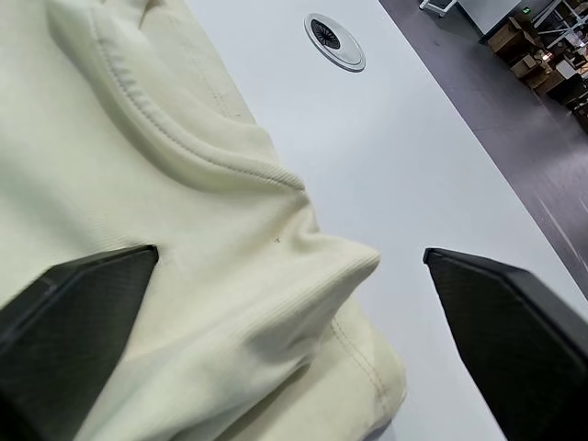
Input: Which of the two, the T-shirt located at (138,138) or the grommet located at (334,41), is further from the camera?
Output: the grommet
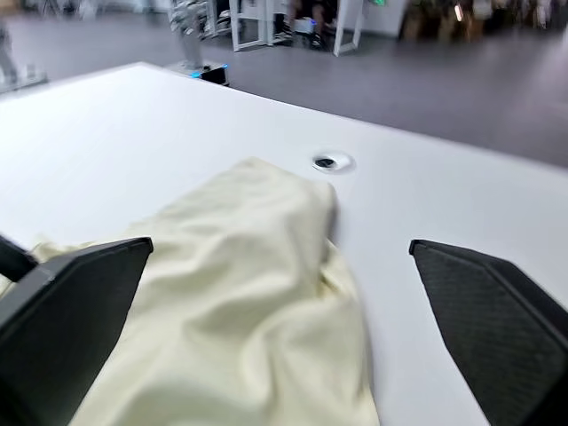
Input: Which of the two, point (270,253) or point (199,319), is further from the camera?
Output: point (270,253)
